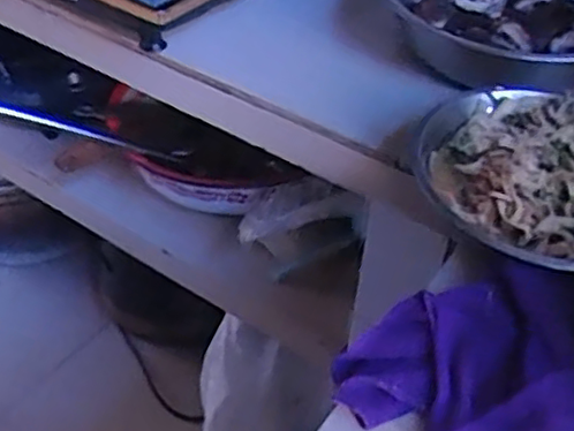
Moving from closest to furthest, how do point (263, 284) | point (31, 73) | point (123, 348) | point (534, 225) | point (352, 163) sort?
point (534, 225) < point (352, 163) < point (263, 284) < point (31, 73) < point (123, 348)

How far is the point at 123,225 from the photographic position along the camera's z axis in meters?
1.095

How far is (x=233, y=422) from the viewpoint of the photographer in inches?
46.32

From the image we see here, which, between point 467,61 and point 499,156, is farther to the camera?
point 467,61

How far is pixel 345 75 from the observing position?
2.565ft

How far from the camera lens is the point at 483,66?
0.678 metres

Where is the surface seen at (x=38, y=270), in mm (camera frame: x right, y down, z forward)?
(-518, 114, 1558)

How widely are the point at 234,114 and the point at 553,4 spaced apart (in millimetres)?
372

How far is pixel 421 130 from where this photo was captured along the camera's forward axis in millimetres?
632

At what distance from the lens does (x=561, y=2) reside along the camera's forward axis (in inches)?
30.81

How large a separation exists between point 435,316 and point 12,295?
1271 mm

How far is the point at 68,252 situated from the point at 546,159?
1.196 meters

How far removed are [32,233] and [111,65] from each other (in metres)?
0.865

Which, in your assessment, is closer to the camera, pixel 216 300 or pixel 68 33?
pixel 68 33

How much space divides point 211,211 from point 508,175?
586 millimetres

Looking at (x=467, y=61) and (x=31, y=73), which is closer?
(x=467, y=61)

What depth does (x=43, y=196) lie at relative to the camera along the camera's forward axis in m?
1.180

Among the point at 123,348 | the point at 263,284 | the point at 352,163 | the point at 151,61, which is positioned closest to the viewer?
the point at 352,163

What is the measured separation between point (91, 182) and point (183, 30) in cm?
39.1

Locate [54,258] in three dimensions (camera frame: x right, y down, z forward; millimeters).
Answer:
(-484, 90, 1555)

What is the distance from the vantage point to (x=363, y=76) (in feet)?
2.506

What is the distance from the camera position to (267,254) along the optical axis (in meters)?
1.016

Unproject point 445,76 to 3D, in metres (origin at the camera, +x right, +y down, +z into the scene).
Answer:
(0.153, -0.134, 0.708)
